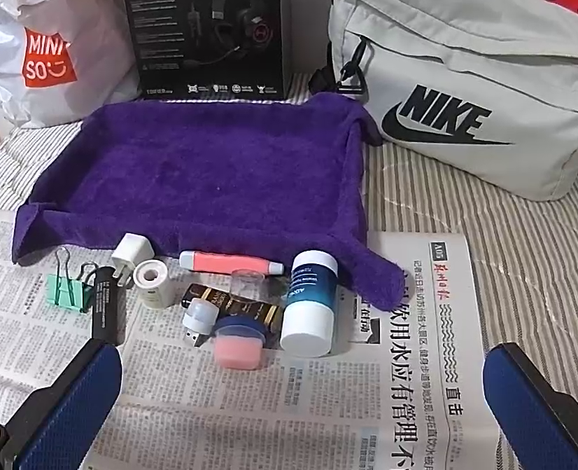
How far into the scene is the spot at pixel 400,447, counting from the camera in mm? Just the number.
241
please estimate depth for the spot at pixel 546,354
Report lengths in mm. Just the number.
285
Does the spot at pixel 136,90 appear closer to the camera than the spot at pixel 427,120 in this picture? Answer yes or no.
No.
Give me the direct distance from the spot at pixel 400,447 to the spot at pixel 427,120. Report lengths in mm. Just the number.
314
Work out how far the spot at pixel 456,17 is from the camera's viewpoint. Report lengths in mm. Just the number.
388
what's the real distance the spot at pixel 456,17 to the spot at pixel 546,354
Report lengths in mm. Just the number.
341
